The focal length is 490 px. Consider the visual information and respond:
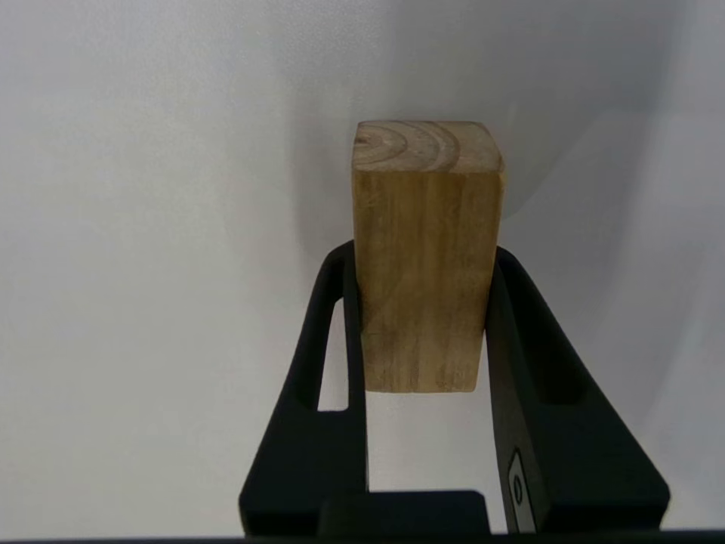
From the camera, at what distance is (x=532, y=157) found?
119 mm

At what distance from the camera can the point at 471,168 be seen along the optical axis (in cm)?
9.2

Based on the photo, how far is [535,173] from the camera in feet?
0.398

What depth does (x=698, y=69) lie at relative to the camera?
105 mm

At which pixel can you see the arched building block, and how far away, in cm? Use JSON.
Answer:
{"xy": [426, 256], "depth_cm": 10.1}

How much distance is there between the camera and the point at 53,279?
16.0 cm

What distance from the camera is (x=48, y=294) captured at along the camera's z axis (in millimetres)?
164

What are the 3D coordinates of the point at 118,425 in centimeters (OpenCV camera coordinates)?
(-9.6, 6.1, 19.6)

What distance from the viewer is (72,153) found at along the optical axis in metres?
0.136

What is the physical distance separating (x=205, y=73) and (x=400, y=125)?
49mm

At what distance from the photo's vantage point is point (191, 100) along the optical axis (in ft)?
0.406

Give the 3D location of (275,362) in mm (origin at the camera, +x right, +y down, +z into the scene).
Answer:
(-29, 31, 167)

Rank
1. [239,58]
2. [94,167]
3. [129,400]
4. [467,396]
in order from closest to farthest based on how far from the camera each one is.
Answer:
[239,58], [94,167], [467,396], [129,400]

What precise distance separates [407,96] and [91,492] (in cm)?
22.2

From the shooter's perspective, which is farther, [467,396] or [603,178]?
[467,396]

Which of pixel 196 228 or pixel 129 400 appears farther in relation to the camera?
pixel 129 400

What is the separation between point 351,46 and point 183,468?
0.178 m
